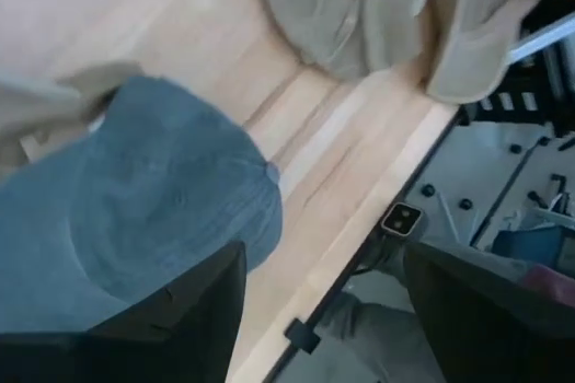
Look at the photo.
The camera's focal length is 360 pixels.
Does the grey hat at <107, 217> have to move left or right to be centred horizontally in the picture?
right
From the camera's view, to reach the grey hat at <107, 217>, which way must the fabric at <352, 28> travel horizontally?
left
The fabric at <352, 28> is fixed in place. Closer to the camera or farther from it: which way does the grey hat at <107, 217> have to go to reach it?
farther
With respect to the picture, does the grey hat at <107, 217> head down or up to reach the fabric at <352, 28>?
up
